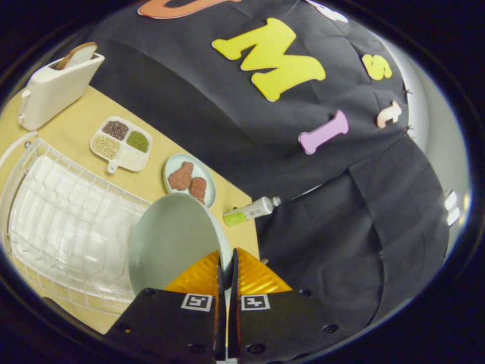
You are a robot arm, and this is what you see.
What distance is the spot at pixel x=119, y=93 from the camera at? 36.2cm or so.
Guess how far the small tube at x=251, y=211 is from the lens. The camera is 50.1cm from the small tube at x=251, y=211.
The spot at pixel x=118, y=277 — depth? Close to 17.9cm.
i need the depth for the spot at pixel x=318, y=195 The spot at pixel x=318, y=195 sits about 98.8cm away.
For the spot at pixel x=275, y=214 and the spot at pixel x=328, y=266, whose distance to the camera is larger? The spot at pixel x=275, y=214 sits farther back.
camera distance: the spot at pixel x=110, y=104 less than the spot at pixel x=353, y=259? yes
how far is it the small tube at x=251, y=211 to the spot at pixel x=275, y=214 Close to 64.6cm.
